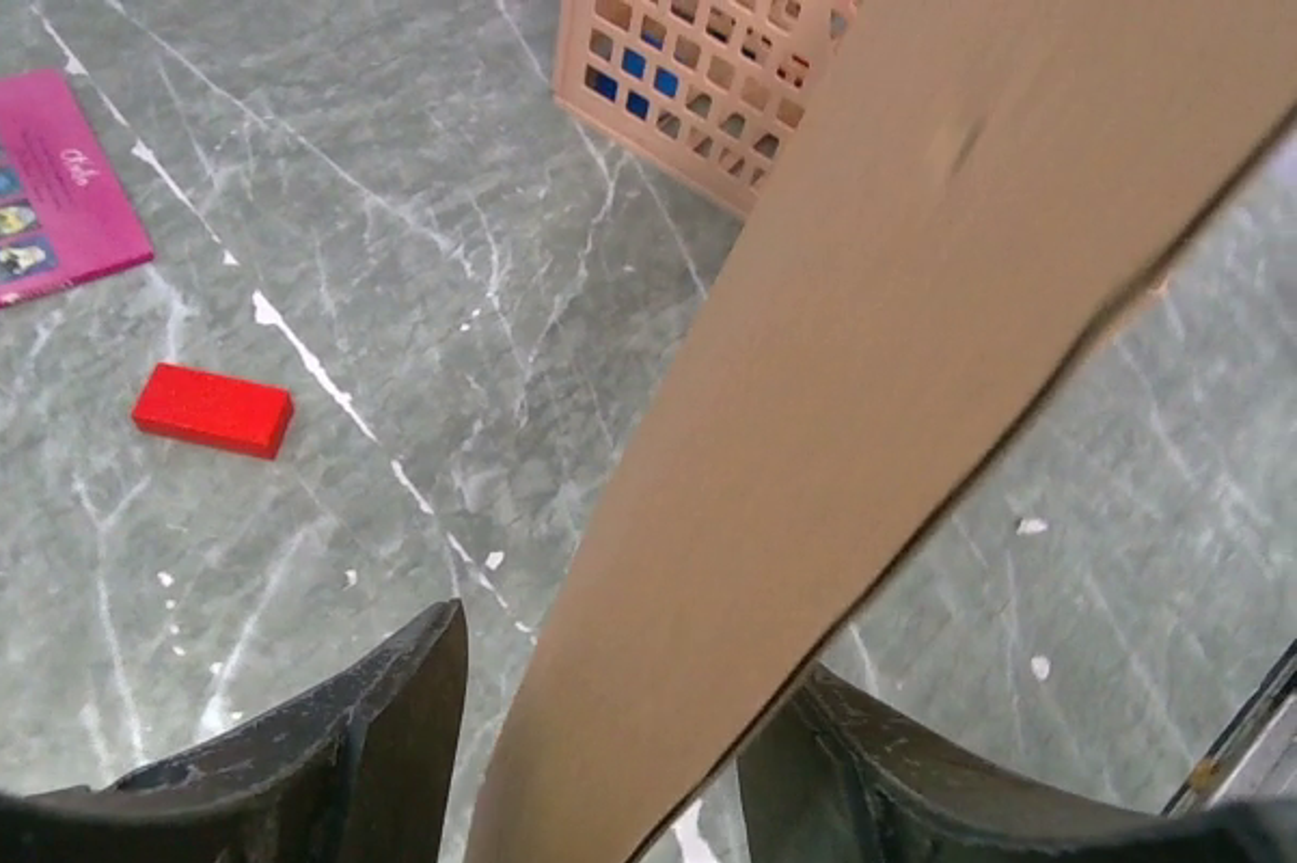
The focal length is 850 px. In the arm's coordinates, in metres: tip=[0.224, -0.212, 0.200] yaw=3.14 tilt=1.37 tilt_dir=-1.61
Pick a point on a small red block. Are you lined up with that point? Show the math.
Small red block: at (186, 404)
Where the gripper would land if lowered vertically: (532, 810)
Gap right in the image ≈ -0.153 m
Gap up in the image ≈ 0.154 m
Image right, in the arm's axes = (cos(yaw), sin(yaw)) = (cos(3.14), sin(3.14)) = (-1.000, 0.002)
Image up, in the arm's axes = (-sin(yaw), cos(yaw)) = (-0.002, -1.000)
Move = gap right × image right + gap up × image up = -0.153 × (-1.000, 0.002) + 0.154 × (-0.002, -1.000) = (0.153, -0.154) m
Target = tip + move = (0.224, -0.212) + (0.153, -0.154) = (0.377, -0.366) m
Length of the move = √(0.153² + (-0.154)²) = 0.217 m
Lined up (within 0.02 m)? 0.217 ≥ 0.02, so no
